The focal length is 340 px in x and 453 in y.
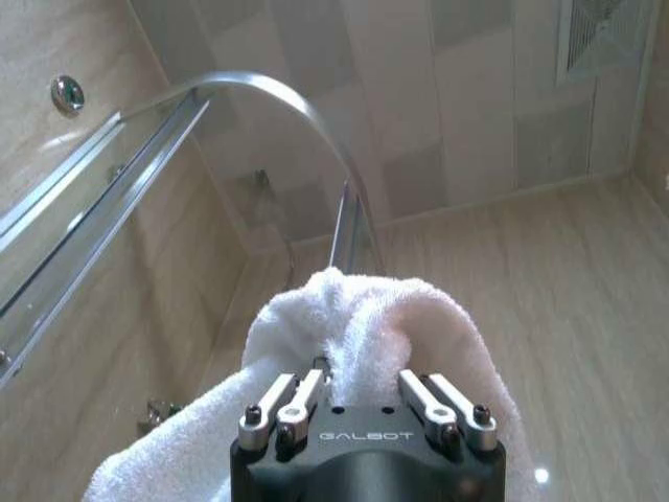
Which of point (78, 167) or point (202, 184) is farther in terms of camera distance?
point (202, 184)

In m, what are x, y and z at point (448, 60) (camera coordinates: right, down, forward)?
(0.436, -0.575, 1.339)

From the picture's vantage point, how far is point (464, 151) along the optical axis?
59.39 inches

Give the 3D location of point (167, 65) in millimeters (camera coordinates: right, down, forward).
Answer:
(-758, -631, 1506)

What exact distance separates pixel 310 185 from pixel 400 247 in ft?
1.63

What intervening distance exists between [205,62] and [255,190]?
49.1cm

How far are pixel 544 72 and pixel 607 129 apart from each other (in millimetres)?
352

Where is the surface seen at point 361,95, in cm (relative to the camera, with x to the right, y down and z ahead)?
(9.8, -50.7, 144.6)

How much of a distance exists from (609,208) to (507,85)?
22.71 inches

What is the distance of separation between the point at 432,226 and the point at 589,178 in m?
0.69

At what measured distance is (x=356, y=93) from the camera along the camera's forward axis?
1.45 meters

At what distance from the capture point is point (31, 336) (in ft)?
1.83

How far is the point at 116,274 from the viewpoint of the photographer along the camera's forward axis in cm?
122.7

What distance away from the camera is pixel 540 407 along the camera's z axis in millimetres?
1052

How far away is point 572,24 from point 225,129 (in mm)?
1441

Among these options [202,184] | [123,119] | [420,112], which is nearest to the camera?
[123,119]

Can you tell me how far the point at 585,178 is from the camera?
4.956 feet

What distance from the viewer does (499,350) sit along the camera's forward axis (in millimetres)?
1197

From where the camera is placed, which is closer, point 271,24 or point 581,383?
point 581,383

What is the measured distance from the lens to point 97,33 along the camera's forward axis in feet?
4.13

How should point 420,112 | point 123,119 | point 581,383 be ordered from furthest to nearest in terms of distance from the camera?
point 420,112 → point 123,119 → point 581,383

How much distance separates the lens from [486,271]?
141.2 cm

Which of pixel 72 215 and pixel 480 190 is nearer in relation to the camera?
pixel 72 215
